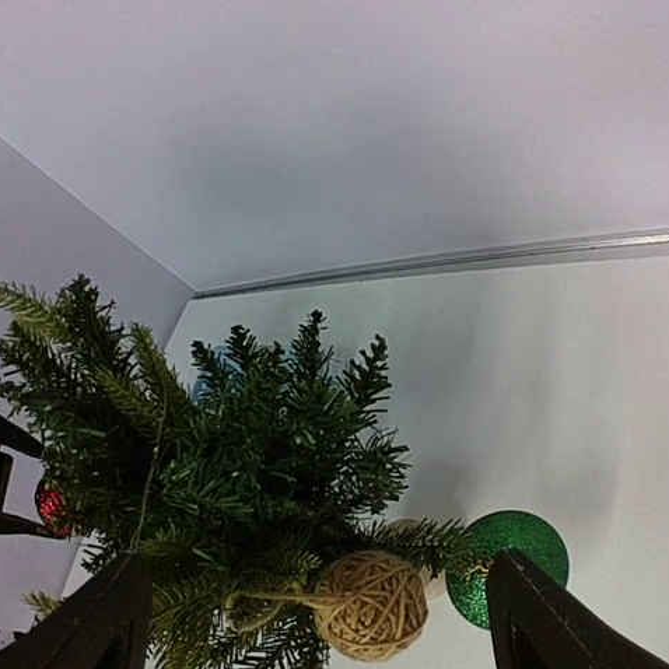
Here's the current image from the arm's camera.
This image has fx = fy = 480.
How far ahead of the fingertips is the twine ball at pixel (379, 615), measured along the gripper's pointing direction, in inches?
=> Around 2.0 inches
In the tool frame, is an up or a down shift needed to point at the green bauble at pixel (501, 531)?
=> Down
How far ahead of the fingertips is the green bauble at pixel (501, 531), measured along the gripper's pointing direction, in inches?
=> Around 4.3 inches
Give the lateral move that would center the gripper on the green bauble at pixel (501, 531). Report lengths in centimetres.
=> 10.5 centimetres to the right
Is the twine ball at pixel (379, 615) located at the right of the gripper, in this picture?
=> Yes
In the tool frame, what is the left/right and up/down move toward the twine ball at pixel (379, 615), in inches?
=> 1.0 inches to the right, then 4.0 inches down
